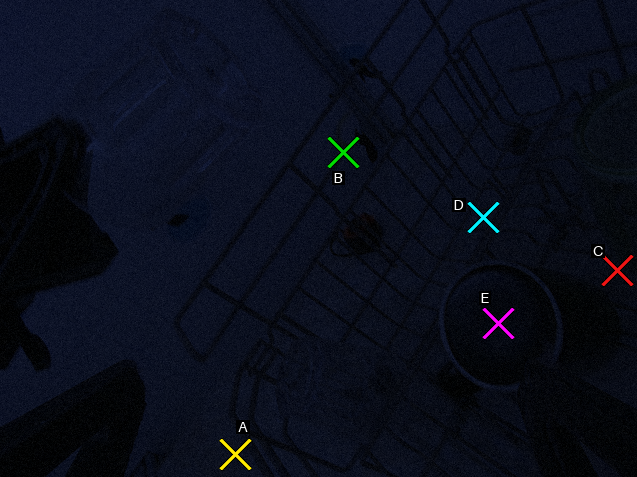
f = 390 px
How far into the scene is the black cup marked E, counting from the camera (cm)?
23.9

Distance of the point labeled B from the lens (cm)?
76.7

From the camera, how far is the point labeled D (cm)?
47.0

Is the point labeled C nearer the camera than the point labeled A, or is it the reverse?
point labeled C

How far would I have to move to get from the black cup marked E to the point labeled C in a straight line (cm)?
17.2

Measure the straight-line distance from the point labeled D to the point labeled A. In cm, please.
44.4

